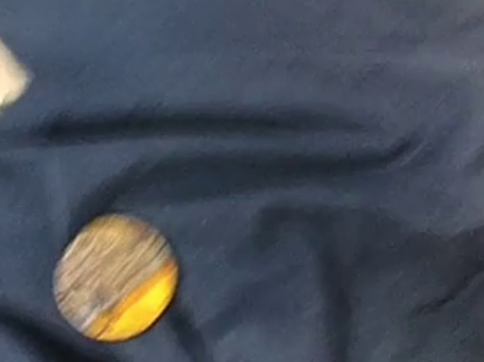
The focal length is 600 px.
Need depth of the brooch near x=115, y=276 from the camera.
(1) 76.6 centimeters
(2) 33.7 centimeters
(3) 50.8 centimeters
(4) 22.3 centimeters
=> 4
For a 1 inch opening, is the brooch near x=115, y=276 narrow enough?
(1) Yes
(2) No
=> 2
